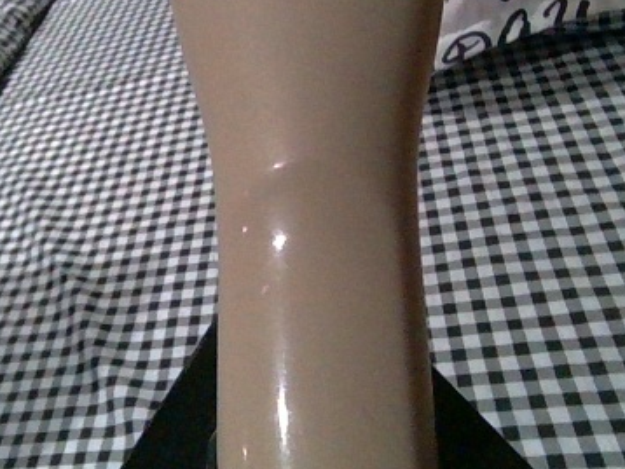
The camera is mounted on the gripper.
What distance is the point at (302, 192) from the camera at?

7.6 centimetres

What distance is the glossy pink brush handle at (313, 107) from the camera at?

7.9 centimetres

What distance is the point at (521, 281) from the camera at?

55.3 centimetres

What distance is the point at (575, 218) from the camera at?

58.1 centimetres

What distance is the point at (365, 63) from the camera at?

8.0 centimetres

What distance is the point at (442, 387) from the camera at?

9.3 centimetres

